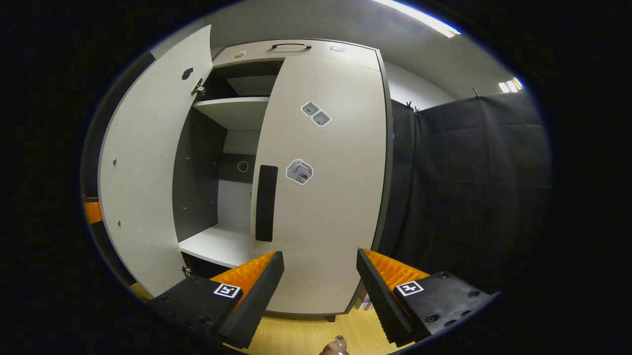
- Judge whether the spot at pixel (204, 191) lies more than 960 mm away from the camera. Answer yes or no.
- no
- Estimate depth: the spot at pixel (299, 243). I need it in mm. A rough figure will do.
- 267 mm
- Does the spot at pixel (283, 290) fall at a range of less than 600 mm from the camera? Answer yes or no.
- yes
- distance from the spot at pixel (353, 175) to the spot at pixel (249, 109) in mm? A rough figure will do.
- 327 mm
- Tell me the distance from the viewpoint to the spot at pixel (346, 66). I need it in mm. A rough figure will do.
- 271 mm
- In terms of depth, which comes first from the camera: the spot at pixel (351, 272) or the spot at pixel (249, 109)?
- the spot at pixel (351, 272)
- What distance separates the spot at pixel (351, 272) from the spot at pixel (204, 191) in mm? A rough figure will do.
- 508 mm
